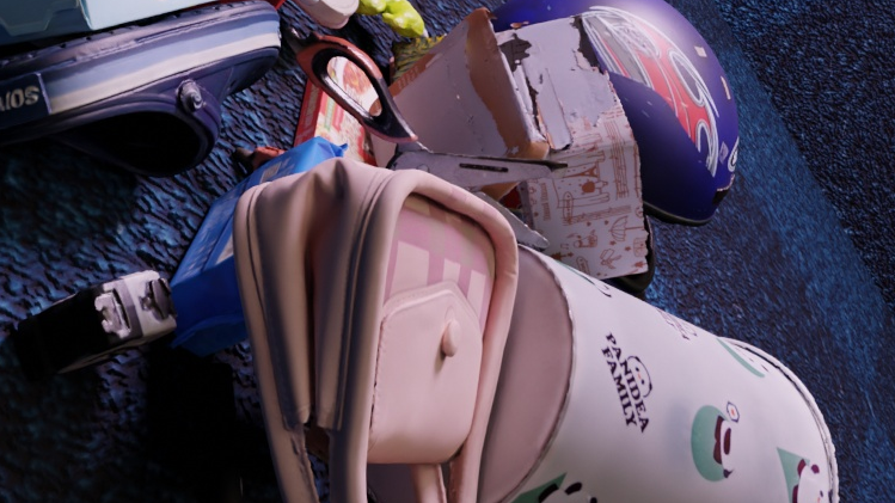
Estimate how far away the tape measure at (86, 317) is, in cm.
54.2
